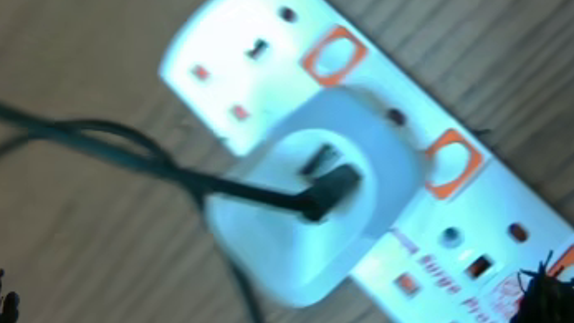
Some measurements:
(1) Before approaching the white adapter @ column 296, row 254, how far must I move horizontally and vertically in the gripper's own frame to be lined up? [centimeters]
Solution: 1 cm to the right and 4 cm down
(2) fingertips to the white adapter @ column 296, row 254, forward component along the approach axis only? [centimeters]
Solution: approximately 6 cm
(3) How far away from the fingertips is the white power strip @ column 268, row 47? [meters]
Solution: approximately 0.12 m
